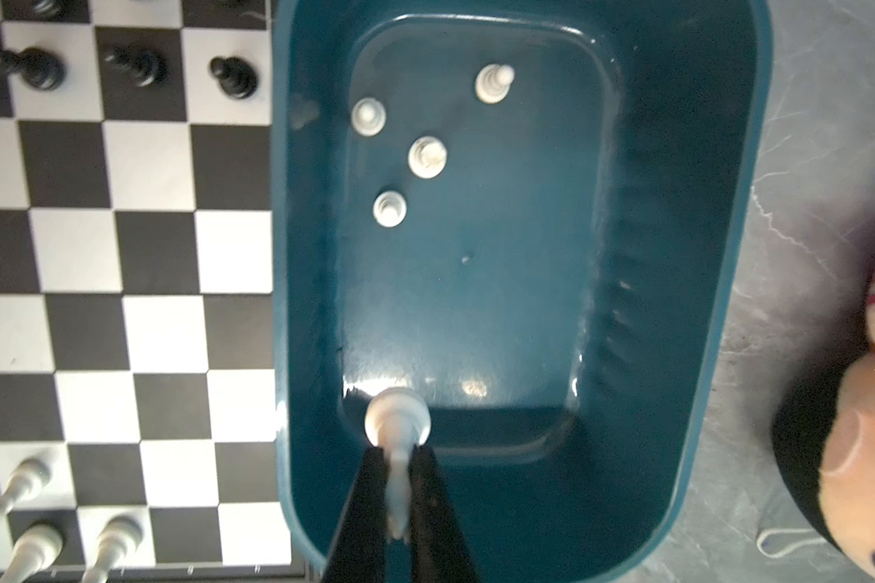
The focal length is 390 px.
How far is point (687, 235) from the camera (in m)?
0.156
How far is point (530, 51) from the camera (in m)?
0.184
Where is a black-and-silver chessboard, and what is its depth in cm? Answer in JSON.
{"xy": [64, 218], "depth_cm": 17.3}
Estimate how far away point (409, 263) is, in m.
0.201
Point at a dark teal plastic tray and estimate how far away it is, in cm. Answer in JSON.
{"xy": [540, 299], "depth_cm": 20.8}
